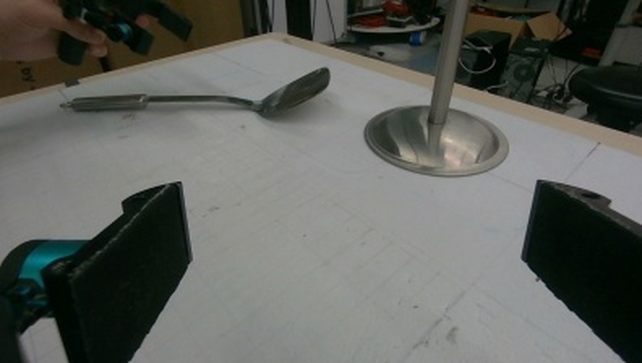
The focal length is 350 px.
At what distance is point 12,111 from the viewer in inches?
18.42

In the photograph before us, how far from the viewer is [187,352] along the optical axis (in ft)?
0.641

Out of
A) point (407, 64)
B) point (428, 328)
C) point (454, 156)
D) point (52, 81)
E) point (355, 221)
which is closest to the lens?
point (428, 328)

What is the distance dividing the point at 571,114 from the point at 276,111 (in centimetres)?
163.9

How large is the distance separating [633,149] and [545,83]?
1.996m

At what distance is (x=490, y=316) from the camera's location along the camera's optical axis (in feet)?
0.680

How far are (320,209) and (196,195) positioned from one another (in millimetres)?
111

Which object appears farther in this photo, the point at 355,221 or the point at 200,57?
the point at 200,57

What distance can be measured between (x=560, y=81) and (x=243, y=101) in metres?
2.287

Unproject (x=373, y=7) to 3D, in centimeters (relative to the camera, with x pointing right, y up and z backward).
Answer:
(44.0, 145.9, -293.2)

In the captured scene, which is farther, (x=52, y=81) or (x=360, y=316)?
(x=52, y=81)

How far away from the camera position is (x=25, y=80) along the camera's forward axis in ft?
5.135

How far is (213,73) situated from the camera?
0.558m

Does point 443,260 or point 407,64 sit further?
point 407,64

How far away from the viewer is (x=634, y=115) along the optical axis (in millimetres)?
935

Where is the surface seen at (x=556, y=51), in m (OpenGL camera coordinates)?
(1.674, 0.927, -2.494)

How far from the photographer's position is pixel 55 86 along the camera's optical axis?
0.543 meters

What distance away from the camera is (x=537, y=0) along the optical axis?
262.7cm

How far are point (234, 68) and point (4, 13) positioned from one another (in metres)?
0.287

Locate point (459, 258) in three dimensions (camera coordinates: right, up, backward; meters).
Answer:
(0.095, -0.053, -0.243)

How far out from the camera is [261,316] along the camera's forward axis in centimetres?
21.2

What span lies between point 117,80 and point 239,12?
1699mm

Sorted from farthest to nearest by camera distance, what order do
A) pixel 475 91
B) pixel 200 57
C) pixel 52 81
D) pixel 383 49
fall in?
pixel 383 49 > pixel 52 81 > pixel 200 57 > pixel 475 91
